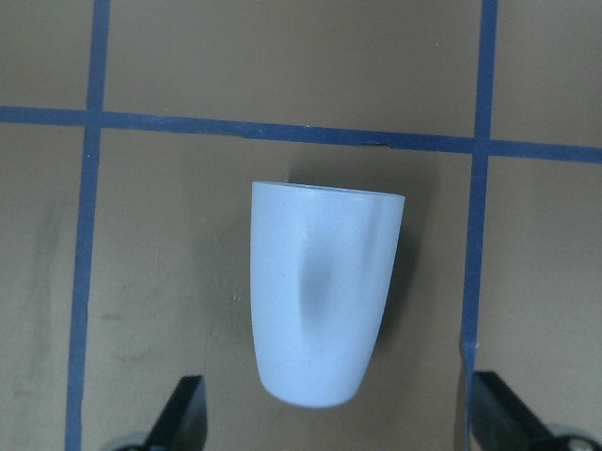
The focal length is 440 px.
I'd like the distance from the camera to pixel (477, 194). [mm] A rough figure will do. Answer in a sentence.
It's roughly 267 mm from the lens.
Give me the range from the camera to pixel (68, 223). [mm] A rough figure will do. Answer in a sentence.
I'd estimate 264 mm.
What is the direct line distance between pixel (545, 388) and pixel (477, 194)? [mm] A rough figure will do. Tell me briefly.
About 129 mm apart.
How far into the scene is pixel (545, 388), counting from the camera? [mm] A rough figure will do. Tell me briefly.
Somewhere near 270 mm.
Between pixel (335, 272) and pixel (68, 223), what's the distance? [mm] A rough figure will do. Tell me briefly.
Roughly 171 mm.
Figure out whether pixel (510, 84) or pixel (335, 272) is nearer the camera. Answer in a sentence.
It looks like pixel (335, 272) is nearer.
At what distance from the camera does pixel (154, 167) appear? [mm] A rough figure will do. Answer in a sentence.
Pixel (154, 167) sits about 264 mm away.
